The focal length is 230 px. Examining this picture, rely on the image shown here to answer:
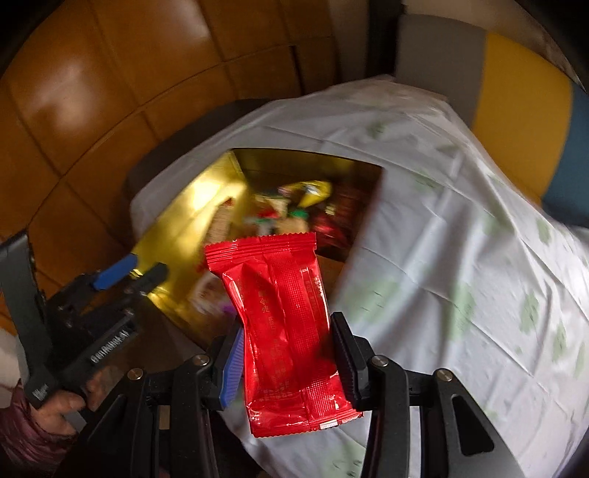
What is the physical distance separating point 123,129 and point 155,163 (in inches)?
9.61

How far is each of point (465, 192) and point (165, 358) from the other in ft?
1.603

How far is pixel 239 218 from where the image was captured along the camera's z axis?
32.4cm

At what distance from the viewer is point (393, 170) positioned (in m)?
0.310

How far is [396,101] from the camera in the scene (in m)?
0.473

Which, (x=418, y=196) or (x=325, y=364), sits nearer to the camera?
(x=325, y=364)

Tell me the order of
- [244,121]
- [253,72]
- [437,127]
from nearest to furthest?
[437,127]
[244,121]
[253,72]

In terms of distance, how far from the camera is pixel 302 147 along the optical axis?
39.2 cm

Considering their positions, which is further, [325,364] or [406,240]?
[406,240]

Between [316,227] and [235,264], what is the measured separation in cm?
14.9

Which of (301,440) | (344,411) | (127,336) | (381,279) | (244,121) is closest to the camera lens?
(344,411)

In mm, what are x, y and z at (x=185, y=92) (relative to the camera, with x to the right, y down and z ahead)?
(-399, -633, 634)

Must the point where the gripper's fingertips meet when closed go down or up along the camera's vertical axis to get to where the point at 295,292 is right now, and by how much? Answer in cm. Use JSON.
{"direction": "up", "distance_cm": 1.9}

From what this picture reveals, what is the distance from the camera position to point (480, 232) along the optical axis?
22.1 centimetres

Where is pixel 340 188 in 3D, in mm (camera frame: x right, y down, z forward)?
(71, -94, 298)

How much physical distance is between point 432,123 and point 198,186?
492mm

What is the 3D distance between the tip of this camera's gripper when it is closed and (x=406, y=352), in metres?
0.135

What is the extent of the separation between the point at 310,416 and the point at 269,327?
52 mm

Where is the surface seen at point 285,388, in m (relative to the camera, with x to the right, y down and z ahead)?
(-0.002, 0.065, 0.098)

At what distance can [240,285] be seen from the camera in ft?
0.363

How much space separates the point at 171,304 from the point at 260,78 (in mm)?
1030

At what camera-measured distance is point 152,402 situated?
0.059 metres

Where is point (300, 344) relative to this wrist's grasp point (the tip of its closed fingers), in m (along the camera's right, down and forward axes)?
(0.004, 0.005, -0.027)

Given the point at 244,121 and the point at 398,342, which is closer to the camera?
the point at 398,342

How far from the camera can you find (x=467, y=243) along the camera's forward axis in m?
0.220

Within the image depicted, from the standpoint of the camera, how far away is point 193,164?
1.524 feet

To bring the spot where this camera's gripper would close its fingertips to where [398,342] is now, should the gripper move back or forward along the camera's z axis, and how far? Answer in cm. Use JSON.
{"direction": "forward", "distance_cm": 6.1}
